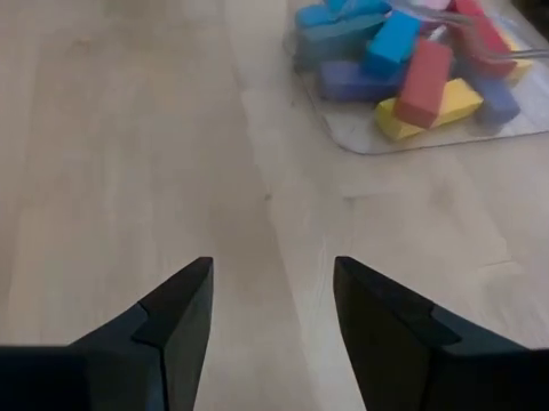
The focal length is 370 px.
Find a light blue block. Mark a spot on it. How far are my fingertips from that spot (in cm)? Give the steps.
Where the fingertips would meet: pixel (277, 269), depth ≈ 10.9 cm
Light blue block: pixel (392, 43), depth ≈ 25.7 cm
Forward = object depth − fingertip depth = 25.7 − 10.9 = 14.8 cm
Right of the fingertips ≈ 9.5 cm
Down from the fingertips ≈ -13.3 cm
Distance = √(forward² + right² + down²) = √(14.8² + 9.5² + (-13.3)²) = 22.0 cm
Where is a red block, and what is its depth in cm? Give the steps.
Location: (418, 103)
Opposite edges: (406, 77), (443, 89)
Apparent size = √((443 − 406)² + (89 − 77)²) = 39 px
True size ≈ 2.5 cm
Depth = focal length × true size / apparent size = 370 × 2.5 / 39 = 23.7 cm
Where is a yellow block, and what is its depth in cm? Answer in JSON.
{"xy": [461, 101], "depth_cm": 25.5}
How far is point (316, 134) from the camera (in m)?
0.255
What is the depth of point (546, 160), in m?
0.260
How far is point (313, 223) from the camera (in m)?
0.219
